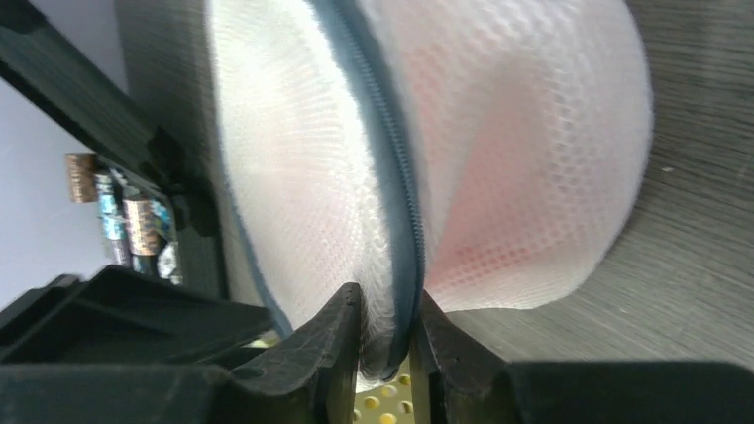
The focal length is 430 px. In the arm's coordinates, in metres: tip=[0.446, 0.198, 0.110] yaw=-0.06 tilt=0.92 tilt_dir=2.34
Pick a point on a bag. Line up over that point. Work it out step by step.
Bag: at (435, 123)
Where the gripper would land: (521, 236)
Offset right in the image ≈ 0.024 m (measured in the arm's xy plane; from this camera angle, the point appears left of the landing spot)
Offset up in the image ≈ 0.059 m
Image right, in the arm's axes = (cos(yaw), sin(yaw)) = (cos(-0.06), sin(-0.06)) = (0.998, -0.060)
Image up, in the arm's axes = (-sin(yaw), cos(yaw)) = (0.060, 0.998)
Move = offset right * image right + offset up * image up = 0.024 * (0.998, -0.060) + 0.059 * (0.060, 0.998) = (0.027, 0.057) m
Target = tip + move = (0.446, 0.198) + (0.027, 0.057) = (0.473, 0.255) m
Length of the move = sqrt(0.027^2 + 0.057^2) = 0.063 m
Lined up before moving (within 0.02 m)? 0.063 >= 0.02, so no
